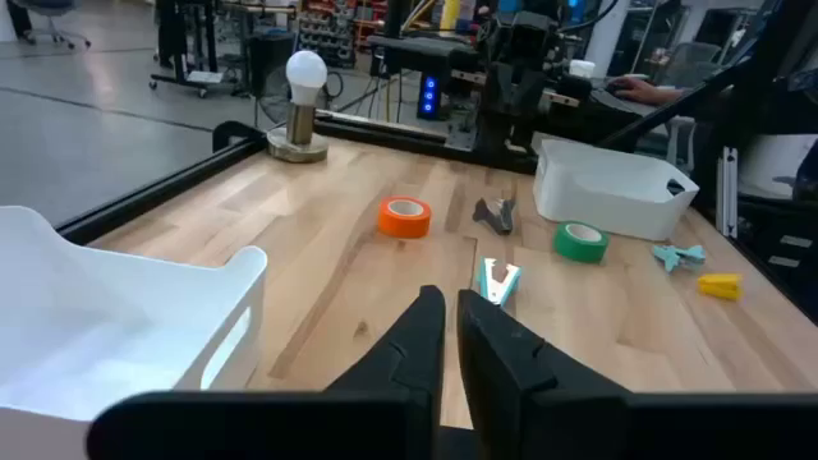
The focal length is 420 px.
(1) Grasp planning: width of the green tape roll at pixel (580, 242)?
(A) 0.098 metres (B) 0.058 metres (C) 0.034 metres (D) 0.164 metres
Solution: (B) 0.058 metres
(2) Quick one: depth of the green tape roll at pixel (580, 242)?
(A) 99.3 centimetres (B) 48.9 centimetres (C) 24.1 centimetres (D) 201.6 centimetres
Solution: (B) 48.9 centimetres
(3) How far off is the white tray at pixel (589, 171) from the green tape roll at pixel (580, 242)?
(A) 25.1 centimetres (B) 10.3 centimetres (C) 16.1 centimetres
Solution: (A) 25.1 centimetres
